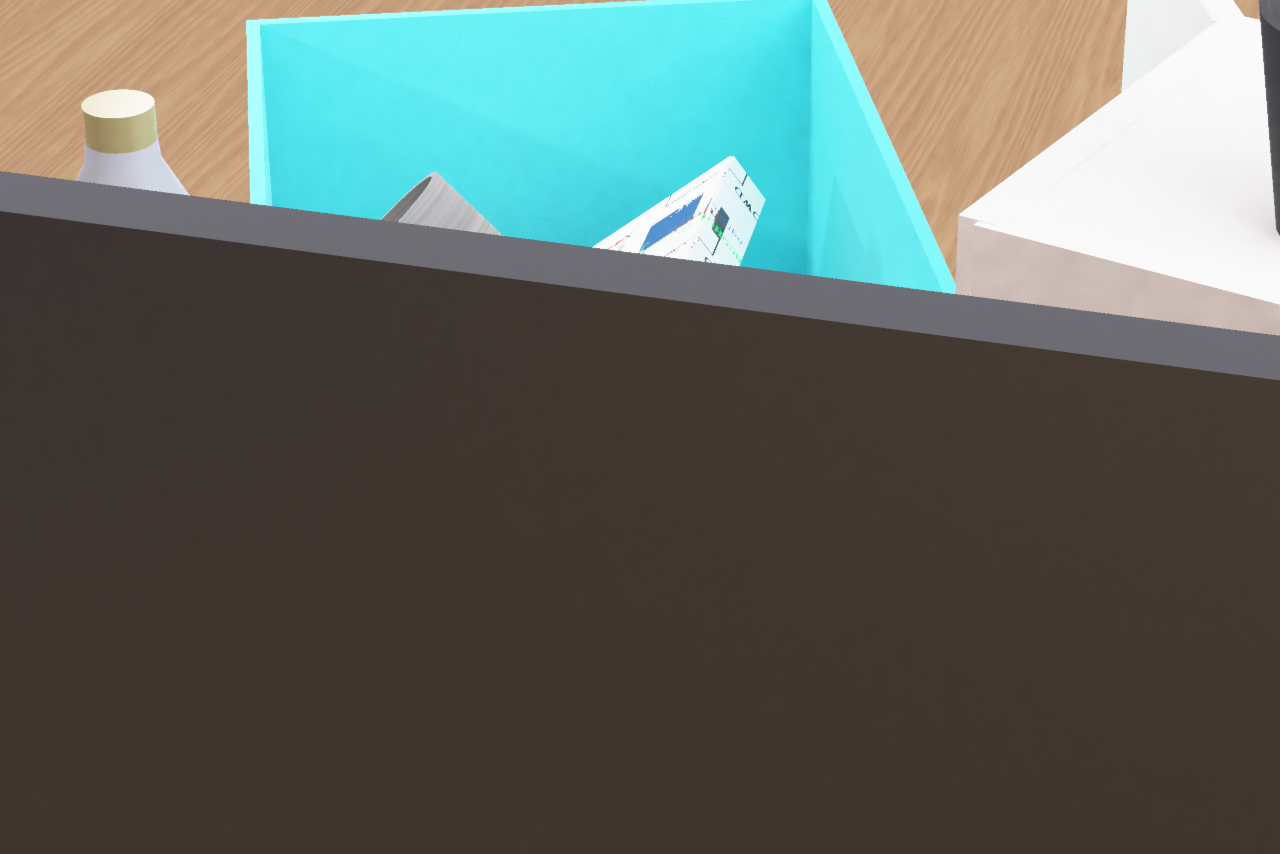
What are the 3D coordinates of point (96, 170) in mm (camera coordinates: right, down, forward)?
(-225, -106, 1334)

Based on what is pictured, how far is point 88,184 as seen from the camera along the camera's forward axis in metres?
0.749

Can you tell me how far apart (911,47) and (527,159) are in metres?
2.326

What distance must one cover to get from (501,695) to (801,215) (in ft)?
3.304

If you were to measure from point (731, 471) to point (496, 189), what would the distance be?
40.07 inches

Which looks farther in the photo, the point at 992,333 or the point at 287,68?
the point at 287,68

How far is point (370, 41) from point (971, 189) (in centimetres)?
201.1

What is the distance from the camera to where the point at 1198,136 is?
1.224m

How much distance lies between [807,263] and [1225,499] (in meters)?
1.084

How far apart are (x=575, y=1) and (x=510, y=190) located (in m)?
2.441

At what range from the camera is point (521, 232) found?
1.728 metres

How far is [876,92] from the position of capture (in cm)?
385.4

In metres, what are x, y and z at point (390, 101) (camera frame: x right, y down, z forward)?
(-0.130, -0.170, 1.683)

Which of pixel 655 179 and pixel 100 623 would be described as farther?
pixel 655 179

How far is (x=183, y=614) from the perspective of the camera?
775 mm

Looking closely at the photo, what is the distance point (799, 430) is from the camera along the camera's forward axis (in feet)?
2.296

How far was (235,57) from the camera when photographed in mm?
3964

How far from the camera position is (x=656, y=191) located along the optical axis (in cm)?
172.5

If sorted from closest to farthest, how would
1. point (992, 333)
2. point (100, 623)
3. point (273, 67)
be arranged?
point (992, 333) < point (100, 623) < point (273, 67)

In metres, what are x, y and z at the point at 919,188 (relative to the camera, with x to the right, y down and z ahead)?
(0.313, -0.267, 3.613)

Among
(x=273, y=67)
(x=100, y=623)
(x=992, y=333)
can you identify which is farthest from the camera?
(x=273, y=67)

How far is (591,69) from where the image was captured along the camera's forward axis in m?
1.687
